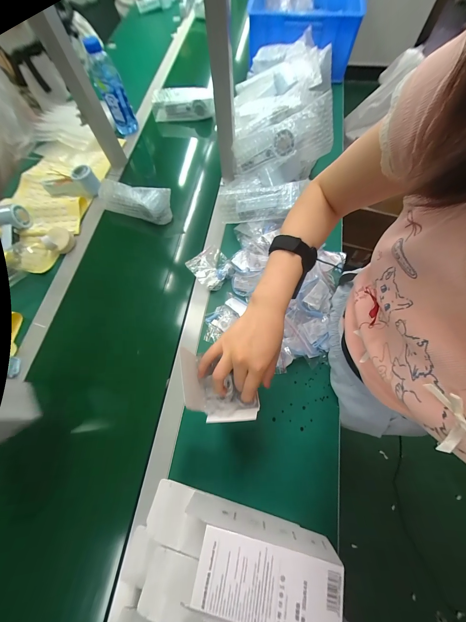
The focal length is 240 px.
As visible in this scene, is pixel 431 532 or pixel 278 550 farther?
pixel 431 532

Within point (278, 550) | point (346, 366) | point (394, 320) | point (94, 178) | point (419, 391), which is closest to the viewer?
point (419, 391)

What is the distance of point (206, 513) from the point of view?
0.309 metres

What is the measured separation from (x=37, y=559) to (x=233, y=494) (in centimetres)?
68.1

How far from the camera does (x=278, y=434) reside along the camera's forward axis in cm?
45.1

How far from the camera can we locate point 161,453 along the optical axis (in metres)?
0.444

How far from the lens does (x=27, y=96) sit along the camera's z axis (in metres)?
1.003

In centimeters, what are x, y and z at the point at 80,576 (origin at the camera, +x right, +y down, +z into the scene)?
(-42.9, 74.5, 66.7)

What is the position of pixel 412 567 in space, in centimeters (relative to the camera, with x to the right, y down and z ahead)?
(70.7, 100.9, 93.7)

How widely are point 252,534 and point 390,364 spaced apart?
26.2cm

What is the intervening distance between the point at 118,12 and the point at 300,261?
1764 mm

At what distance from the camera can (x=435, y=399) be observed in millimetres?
179

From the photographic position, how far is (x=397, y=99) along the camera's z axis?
200mm

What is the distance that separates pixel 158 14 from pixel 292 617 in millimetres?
1837

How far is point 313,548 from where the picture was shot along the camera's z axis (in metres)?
0.290

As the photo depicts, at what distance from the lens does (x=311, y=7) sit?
3.085 feet

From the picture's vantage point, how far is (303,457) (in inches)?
17.18

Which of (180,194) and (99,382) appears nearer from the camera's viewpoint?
(99,382)

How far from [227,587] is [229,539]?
4.0cm

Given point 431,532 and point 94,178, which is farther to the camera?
point 431,532

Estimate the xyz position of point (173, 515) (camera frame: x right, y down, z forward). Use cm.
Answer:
(-9.4, 32.0, 37.2)

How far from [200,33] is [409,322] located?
1523mm

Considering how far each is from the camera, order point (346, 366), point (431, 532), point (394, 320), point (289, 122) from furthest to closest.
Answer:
1. point (431, 532)
2. point (289, 122)
3. point (346, 366)
4. point (394, 320)
